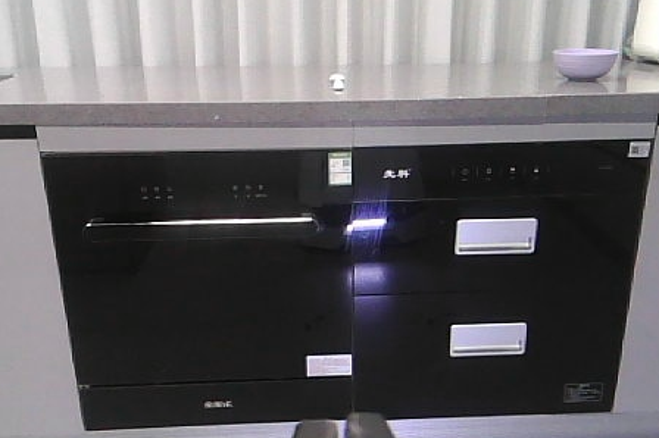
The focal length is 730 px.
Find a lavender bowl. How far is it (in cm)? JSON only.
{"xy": [587, 60], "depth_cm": 149.2}
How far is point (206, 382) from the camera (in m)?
1.56
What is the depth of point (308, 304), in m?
1.51
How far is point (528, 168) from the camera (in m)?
1.42
